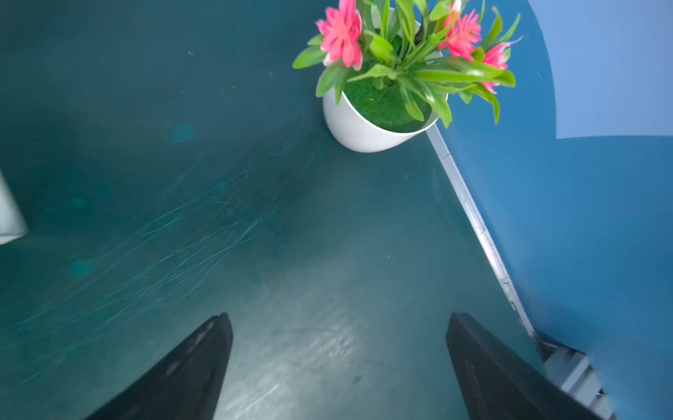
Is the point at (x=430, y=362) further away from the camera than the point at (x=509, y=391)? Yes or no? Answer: yes
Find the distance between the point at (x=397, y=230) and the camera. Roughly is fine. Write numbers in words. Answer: twenty-five centimetres
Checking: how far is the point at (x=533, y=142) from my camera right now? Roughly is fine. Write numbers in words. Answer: twenty-four centimetres
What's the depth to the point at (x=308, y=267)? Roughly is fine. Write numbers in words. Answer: twenty-one centimetres
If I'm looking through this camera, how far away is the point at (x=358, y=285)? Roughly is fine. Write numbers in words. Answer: twenty-three centimetres
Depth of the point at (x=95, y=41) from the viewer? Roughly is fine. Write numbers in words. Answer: twenty centimetres
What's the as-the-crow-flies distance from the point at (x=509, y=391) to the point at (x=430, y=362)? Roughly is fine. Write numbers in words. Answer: twenty centimetres
